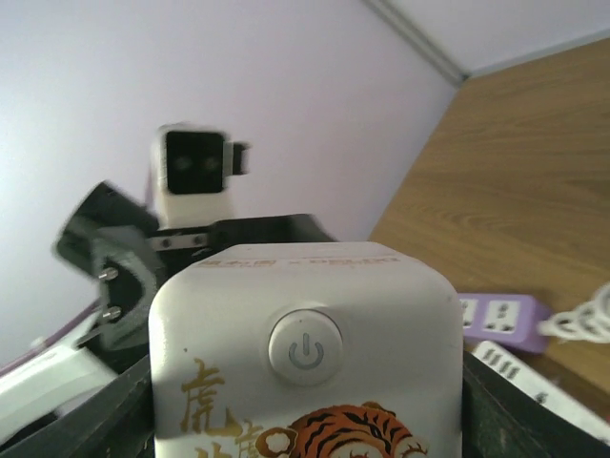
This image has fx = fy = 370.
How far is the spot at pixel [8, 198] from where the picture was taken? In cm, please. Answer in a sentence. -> Relative to the camera, the spot at pixel [8, 198] sits at a depth of 60.4 centimeters.
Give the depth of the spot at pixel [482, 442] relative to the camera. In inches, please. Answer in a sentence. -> The spot at pixel [482, 442] appears at a camera distance of 2.9 inches.
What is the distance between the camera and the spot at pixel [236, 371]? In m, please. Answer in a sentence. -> The distance between the lens and the spot at pixel [236, 371] is 0.061 meters.
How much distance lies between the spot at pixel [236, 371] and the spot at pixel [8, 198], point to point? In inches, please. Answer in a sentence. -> A straight line from the spot at pixel [236, 371] to the spot at pixel [8, 198] would be 28.6 inches long.
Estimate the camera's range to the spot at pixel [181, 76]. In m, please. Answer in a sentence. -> The z-distance from the camera to the spot at pixel [181, 76] is 0.648 meters.
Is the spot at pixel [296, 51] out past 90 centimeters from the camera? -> no
